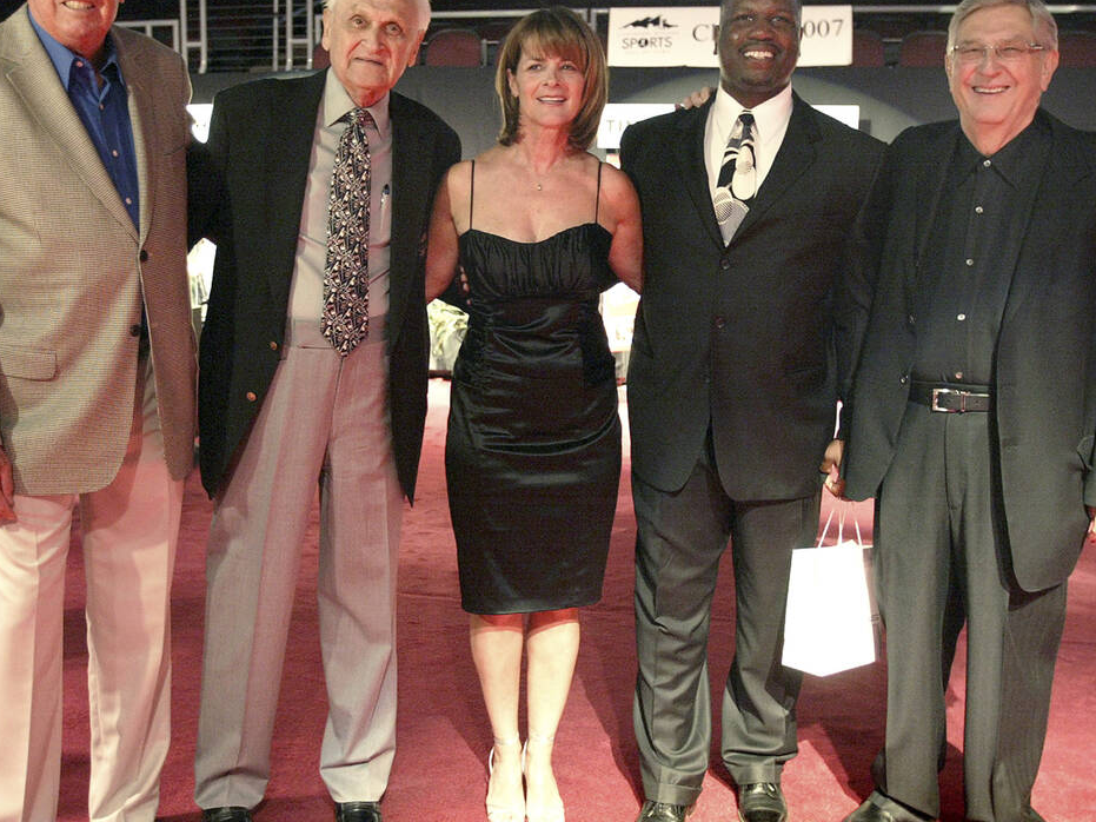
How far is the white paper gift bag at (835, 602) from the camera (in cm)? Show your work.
Endpoints: (831, 511), (831, 675)
True size ≈ 33.8 cm
Size in the image = 675 - 511 = 164 px
Focal length ≈ 1150 px
Distance from the camera = focal length · true size / size in the image = 1150 · 33.8 / 164 = 237.0 cm
